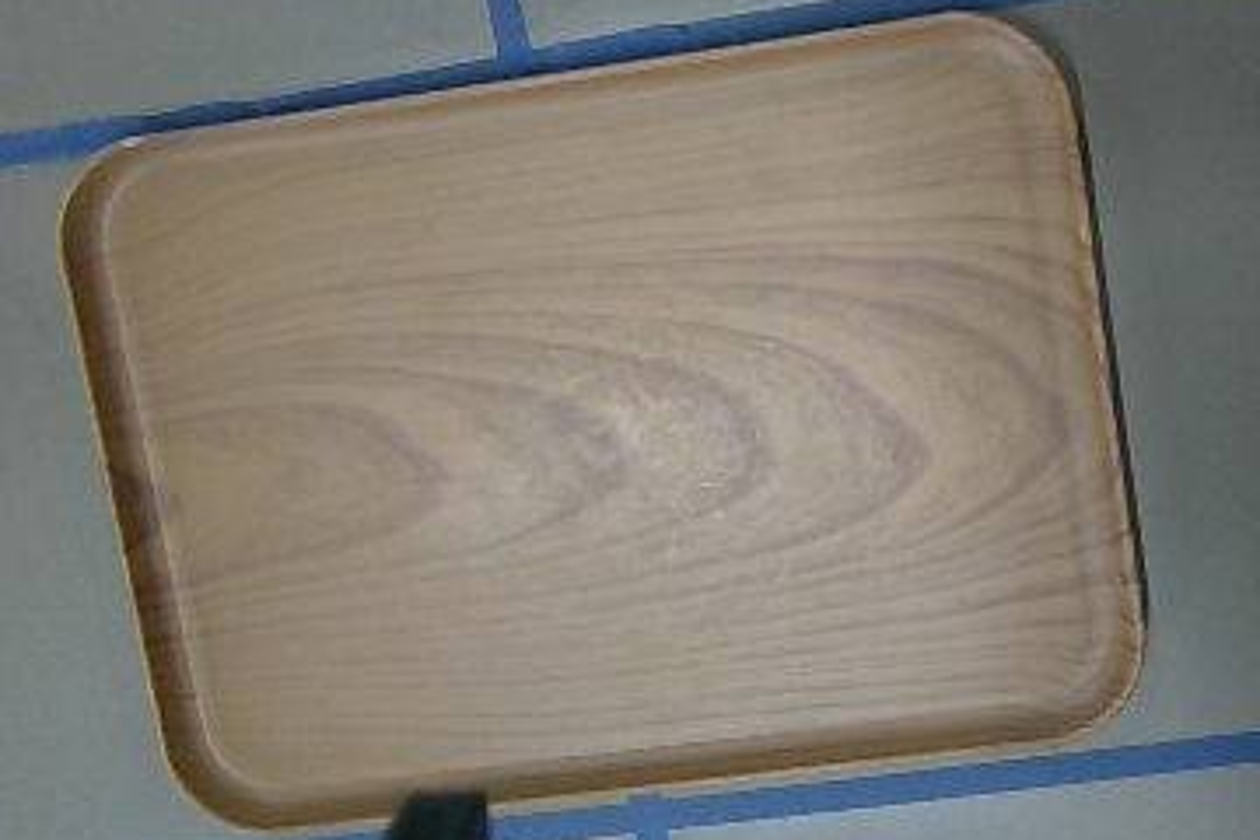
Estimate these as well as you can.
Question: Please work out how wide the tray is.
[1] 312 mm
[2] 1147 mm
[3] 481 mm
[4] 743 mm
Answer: [1]

